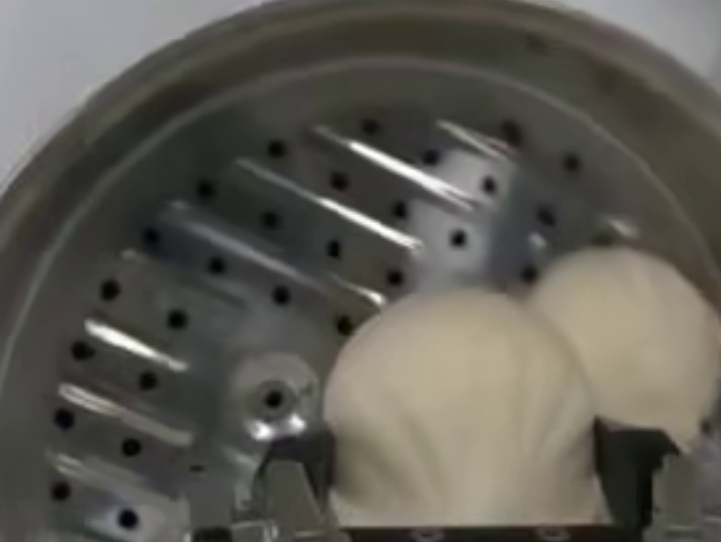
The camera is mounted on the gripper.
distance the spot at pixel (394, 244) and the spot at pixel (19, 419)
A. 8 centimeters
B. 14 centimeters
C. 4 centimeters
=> B
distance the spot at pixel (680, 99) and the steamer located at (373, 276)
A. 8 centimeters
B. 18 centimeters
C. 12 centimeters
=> C
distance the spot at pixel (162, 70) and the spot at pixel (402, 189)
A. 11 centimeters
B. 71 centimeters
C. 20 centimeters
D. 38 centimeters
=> A
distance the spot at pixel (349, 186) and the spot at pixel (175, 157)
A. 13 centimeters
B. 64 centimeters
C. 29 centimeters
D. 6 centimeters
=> D
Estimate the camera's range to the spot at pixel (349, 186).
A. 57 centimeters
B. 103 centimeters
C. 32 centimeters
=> C
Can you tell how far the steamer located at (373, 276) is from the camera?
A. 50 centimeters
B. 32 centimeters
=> B
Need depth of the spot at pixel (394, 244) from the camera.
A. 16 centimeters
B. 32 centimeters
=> B
